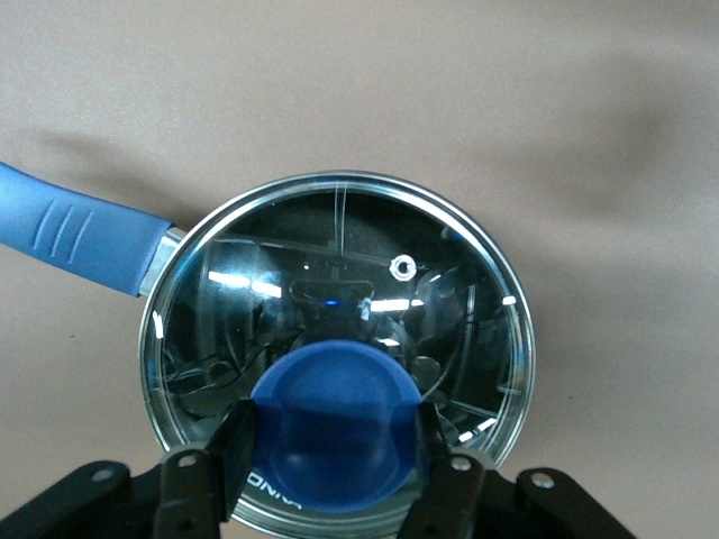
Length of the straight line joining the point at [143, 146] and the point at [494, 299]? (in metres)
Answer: Roughly 0.214 metres.
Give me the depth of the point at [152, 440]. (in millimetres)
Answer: Roughly 288 millimetres.
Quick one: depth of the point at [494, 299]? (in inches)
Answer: Roughly 7.2 inches.
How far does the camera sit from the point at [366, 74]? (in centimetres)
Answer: Roughly 24.8 centimetres.
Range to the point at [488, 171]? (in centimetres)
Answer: Roughly 26.0 centimetres.
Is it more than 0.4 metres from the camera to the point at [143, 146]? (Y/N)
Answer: N.
